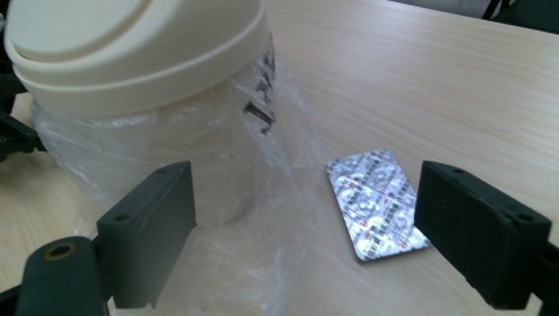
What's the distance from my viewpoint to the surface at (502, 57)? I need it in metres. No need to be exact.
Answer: About 0.31 m
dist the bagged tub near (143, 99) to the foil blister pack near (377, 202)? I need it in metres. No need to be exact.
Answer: About 0.17 m
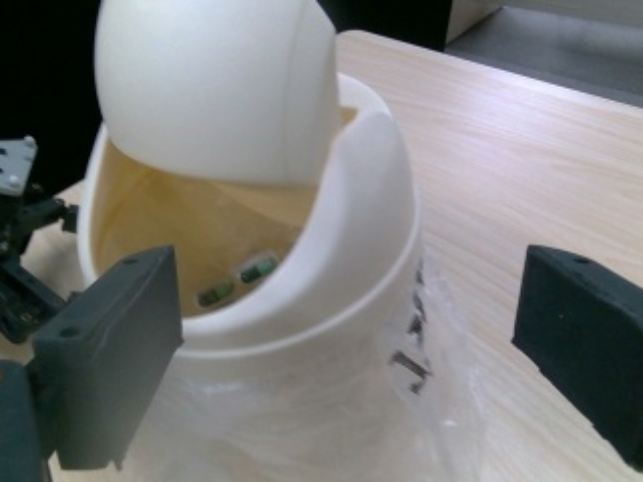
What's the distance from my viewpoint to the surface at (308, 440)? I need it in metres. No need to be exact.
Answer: About 0.17 m
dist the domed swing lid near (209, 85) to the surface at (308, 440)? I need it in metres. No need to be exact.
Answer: About 0.14 m
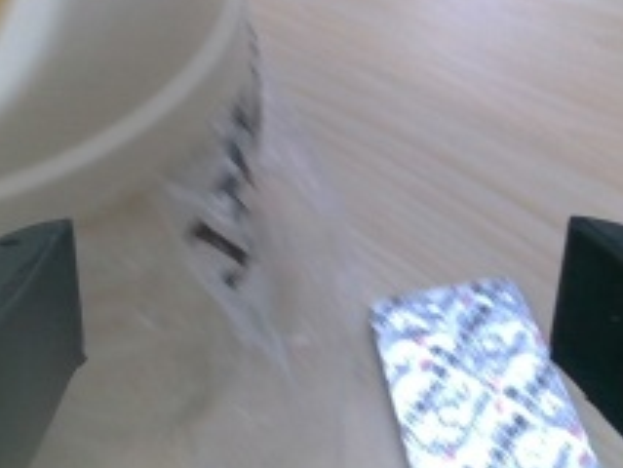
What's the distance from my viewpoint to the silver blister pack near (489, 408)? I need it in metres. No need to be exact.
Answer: About 0.22 m
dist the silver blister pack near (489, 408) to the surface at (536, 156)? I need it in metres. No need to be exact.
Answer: About 0.13 m
